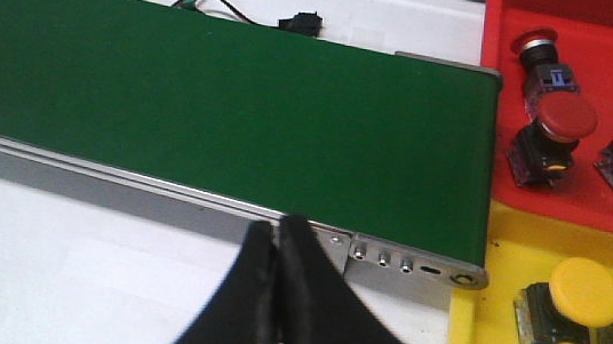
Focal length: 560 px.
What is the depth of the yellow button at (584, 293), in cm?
33.0
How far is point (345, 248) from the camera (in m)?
0.346
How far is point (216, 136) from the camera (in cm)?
38.0
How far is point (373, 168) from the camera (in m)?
0.365
